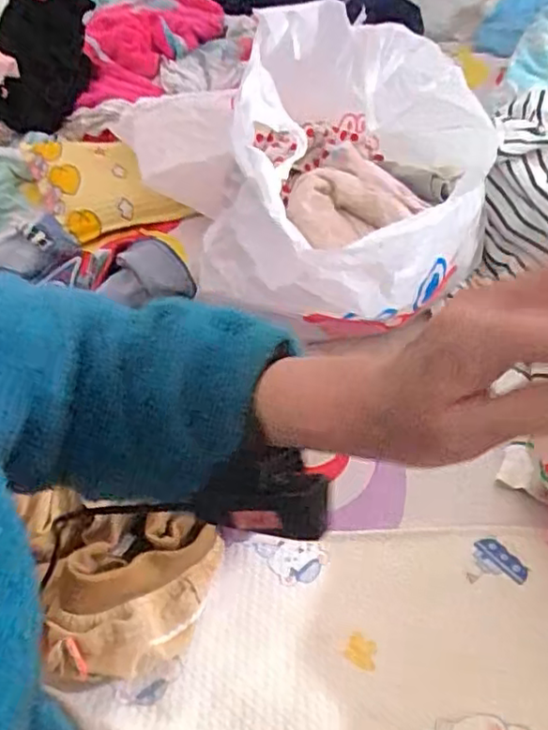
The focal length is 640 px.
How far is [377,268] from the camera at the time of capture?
562 mm

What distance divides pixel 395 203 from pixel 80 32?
829 mm

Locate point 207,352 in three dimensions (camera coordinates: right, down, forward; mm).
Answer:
(-33, -6, 323)

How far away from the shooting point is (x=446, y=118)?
0.59 metres

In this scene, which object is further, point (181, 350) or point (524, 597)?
point (524, 597)

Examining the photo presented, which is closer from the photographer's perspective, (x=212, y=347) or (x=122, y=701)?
(x=212, y=347)

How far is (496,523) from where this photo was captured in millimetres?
576

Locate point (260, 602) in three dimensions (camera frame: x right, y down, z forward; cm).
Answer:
(-1.1, 20.4, 54.7)

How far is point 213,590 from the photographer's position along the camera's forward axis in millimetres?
554

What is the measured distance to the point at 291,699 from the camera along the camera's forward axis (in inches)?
19.30

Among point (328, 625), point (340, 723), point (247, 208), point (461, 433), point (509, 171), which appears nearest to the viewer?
point (461, 433)

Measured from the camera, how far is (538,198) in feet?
2.57

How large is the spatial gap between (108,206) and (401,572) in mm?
701

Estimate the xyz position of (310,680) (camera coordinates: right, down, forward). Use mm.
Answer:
(29, 248, 497)

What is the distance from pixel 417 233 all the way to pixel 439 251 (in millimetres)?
69

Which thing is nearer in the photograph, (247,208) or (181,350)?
(181,350)

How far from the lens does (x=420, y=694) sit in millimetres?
480

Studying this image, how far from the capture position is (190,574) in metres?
0.53

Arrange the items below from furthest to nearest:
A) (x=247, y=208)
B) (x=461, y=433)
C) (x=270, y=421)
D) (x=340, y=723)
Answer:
(x=247, y=208)
(x=340, y=723)
(x=270, y=421)
(x=461, y=433)

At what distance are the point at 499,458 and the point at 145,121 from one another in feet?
2.44

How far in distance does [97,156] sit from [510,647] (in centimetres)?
91.7

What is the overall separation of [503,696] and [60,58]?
1.22 m

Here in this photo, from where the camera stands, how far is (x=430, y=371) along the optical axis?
0.23m
